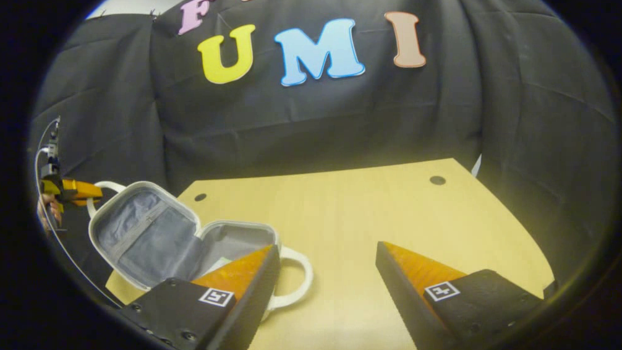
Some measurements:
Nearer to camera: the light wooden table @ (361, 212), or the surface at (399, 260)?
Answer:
surface at (399, 260)
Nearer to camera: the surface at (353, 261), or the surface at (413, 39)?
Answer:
surface at (353, 261)
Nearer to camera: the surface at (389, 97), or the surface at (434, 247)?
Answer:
surface at (434, 247)
